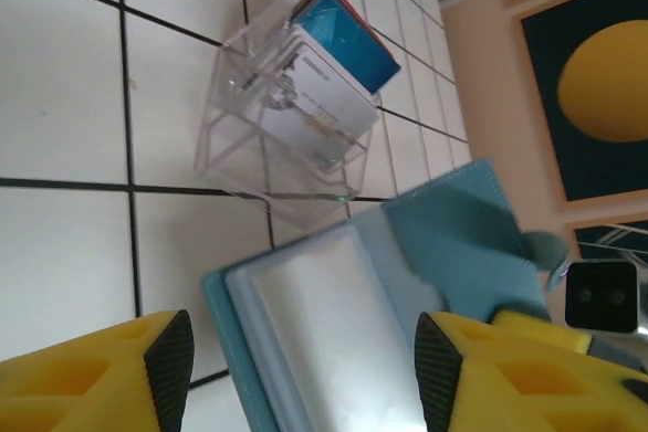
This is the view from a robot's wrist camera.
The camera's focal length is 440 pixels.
Tell me how to nudge the arm so it's aiming right at the blue card @ (346, 40). (in m) Round it. Tell me briefly.
=> About 0.03 m right and 0.02 m up.
Do you know how far the fingertips are from the teal card holder @ (322, 330)? (in m) Round it. Tell me briefly.
=> Something like 0.09 m.
For this image, determine the depth of the blue card @ (346, 40). (in m) Round it. Tell me briefly.
=> Somewhere near 0.28 m.
